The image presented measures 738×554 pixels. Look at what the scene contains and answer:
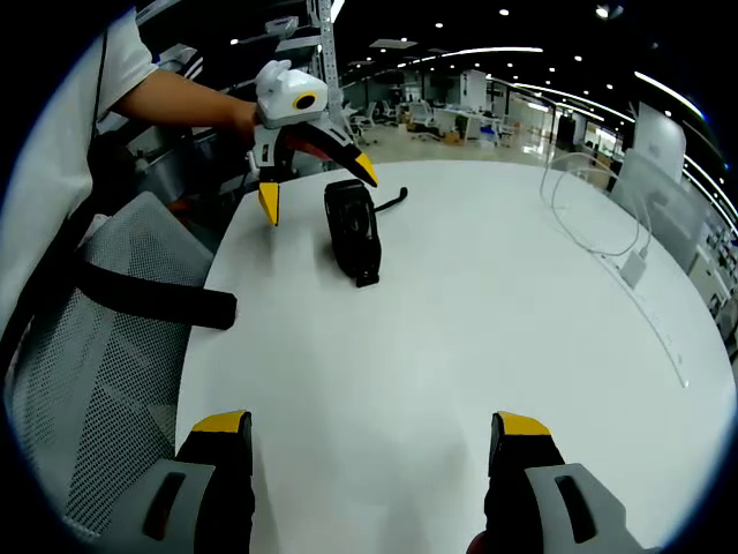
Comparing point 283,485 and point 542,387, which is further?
point 542,387

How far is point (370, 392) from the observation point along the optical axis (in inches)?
6.59

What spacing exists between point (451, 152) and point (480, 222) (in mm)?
3515

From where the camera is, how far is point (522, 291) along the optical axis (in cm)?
22.7

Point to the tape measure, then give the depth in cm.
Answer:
(352, 229), 22.4 cm

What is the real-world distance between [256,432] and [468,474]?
5.98 inches

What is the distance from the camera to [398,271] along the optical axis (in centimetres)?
25.7

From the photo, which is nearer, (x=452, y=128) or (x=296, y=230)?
(x=296, y=230)

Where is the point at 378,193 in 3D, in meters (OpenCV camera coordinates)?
(0.009, -0.176, 0.406)

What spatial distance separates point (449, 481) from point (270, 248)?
1.070ft

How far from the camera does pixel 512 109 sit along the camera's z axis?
335.2cm

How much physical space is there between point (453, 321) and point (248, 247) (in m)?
0.292

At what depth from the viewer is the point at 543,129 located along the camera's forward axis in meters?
3.299

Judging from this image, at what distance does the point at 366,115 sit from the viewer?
13.759ft

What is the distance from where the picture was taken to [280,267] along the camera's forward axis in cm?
27.8

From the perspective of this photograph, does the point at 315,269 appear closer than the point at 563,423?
No

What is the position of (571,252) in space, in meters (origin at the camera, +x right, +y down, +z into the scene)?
(0.294, -0.061, 0.271)

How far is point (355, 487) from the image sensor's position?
11.9cm

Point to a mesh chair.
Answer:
[114,346]
